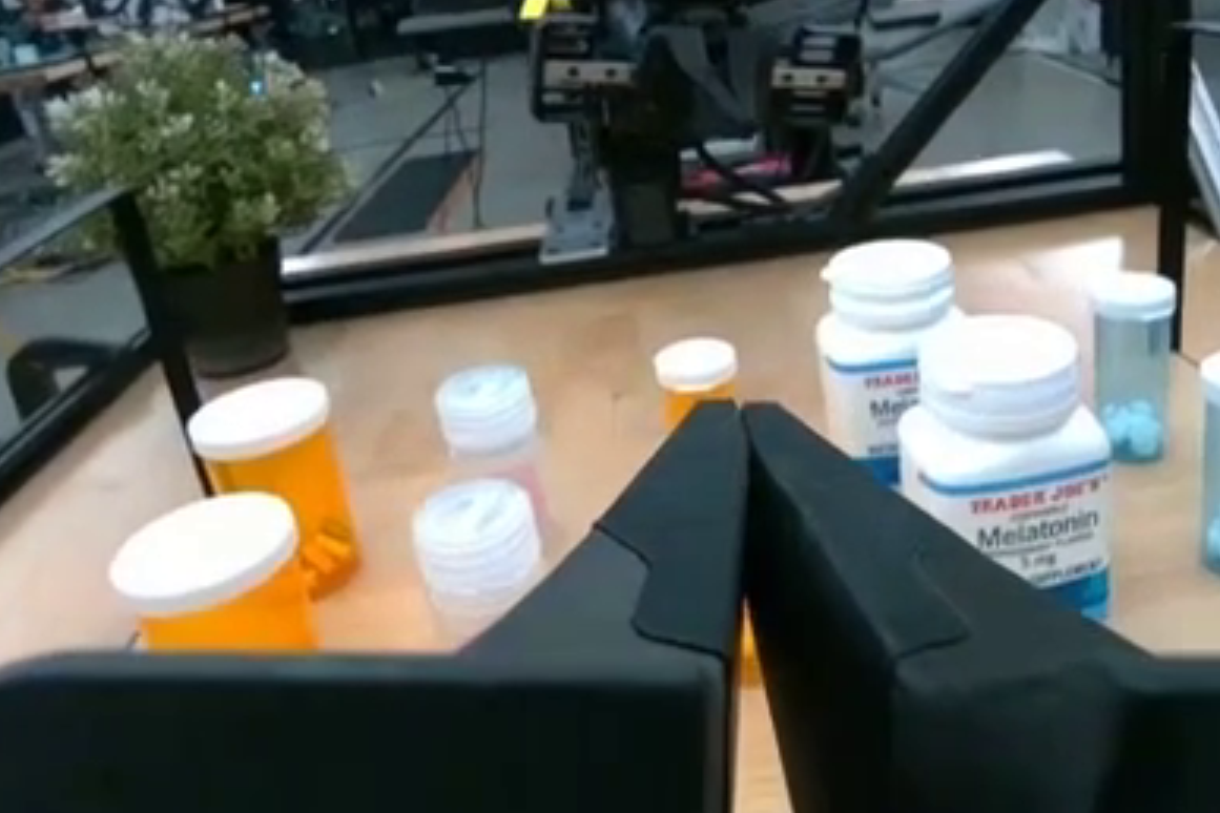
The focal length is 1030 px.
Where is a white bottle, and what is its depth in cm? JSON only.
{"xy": [1000, 433], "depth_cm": 25.2}
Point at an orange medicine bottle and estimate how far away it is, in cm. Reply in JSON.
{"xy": [203, 571], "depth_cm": 25.0}
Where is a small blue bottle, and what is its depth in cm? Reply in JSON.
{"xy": [1136, 297], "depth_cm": 33.2}
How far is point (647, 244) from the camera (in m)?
0.750
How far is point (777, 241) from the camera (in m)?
0.745
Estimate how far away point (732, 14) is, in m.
0.561
